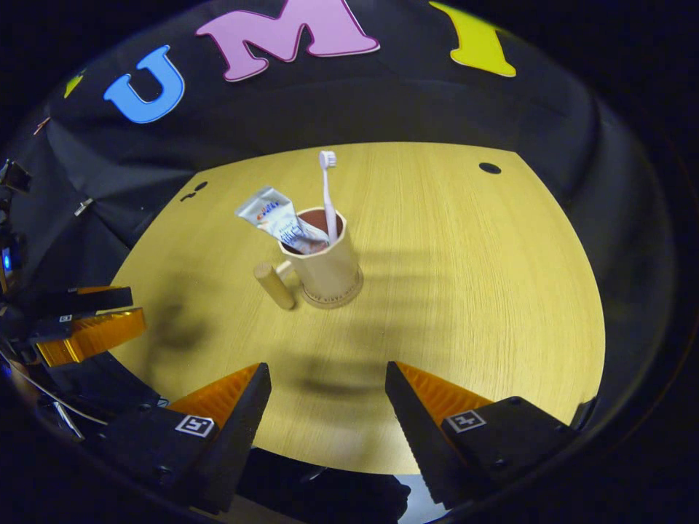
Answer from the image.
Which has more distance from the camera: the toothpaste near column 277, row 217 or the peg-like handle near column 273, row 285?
The peg-like handle
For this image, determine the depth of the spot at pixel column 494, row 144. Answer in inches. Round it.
Roughly 19 in
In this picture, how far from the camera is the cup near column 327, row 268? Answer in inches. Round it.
Roughly 10 in
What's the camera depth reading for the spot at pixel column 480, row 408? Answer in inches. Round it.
Roughly 3 in
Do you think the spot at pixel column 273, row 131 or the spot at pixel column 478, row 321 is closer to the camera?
The spot at pixel column 478, row 321
